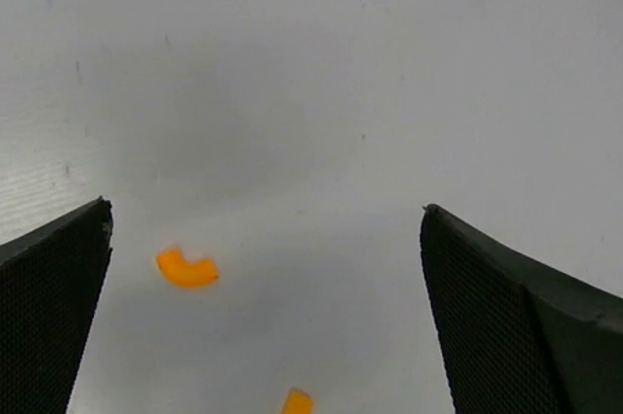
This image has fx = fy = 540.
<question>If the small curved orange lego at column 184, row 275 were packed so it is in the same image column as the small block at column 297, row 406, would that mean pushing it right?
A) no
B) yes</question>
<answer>B</answer>
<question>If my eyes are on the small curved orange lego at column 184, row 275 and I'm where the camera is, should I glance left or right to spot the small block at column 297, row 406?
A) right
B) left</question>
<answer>A</answer>
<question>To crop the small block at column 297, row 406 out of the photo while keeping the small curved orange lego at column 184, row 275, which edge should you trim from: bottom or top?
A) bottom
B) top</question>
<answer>A</answer>
